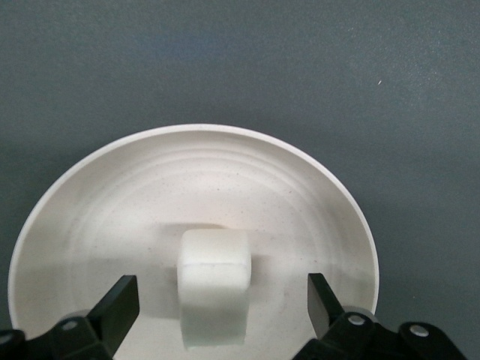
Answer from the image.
is the off-white bun at pixel (214, 262) thinner than 50 mm across
Reply YES or NO.
Answer:
YES
Which object lies further away from the lens, the off-white bun at pixel (214, 262) or the plate at pixel (300, 195)?
Answer:
plate
What is the longest measurement of the off-white bun at pixel (214, 262), in millimetres? Leave out the unit.
Answer:
60
